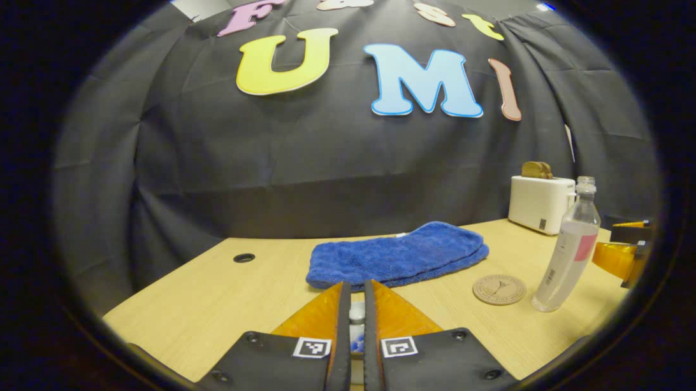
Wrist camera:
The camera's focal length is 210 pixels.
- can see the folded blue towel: yes
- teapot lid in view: no
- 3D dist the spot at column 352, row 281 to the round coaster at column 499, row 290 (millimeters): 249
